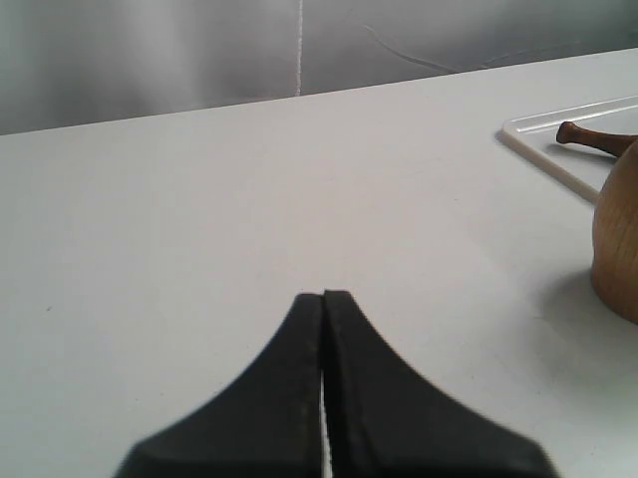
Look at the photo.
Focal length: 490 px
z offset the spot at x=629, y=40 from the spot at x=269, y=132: 0.264 m
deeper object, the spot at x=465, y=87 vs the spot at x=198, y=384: the spot at x=465, y=87
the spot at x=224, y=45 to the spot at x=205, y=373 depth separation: 0.294 m
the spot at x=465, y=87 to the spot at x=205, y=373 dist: 0.454 m
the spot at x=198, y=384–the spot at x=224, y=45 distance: 0.448 m
